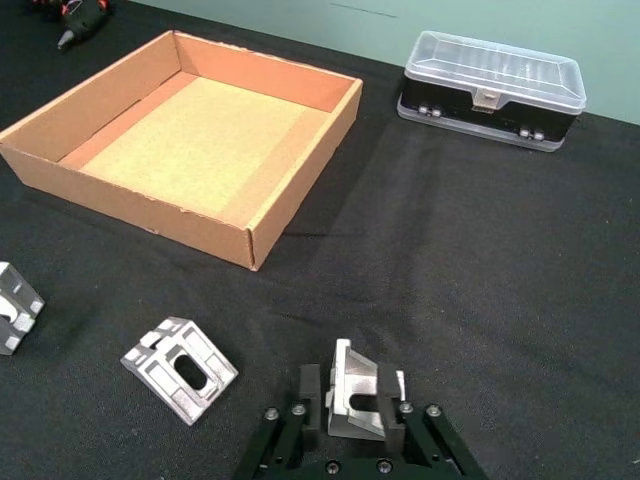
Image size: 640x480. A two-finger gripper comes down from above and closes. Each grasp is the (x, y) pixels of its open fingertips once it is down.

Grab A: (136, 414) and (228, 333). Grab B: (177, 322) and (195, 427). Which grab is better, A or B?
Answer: A

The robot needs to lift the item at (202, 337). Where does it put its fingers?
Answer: [[132, 408], [216, 326]]

